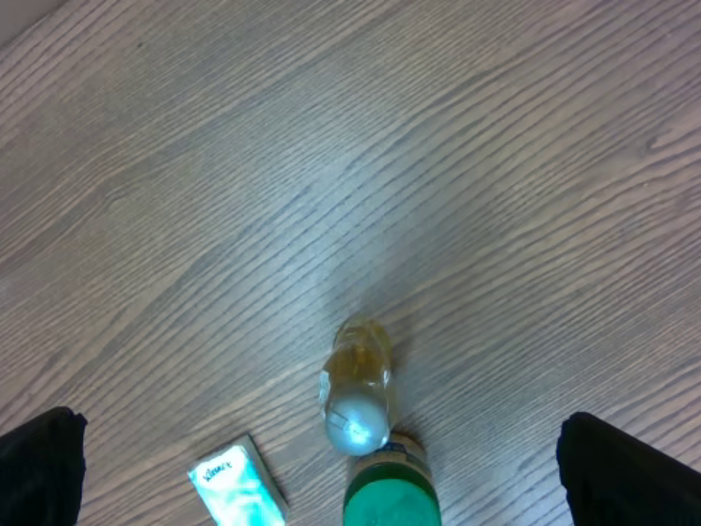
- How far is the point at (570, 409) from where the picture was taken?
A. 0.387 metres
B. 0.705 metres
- A. 0.387 metres
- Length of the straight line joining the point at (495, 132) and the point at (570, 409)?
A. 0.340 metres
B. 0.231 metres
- B. 0.231 metres
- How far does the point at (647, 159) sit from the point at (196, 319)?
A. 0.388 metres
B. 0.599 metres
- A. 0.388 metres
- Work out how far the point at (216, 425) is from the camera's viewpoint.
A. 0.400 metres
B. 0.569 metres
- A. 0.400 metres
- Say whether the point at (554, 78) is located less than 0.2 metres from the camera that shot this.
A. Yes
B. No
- B. No
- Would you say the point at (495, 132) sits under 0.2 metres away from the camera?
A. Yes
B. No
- B. No
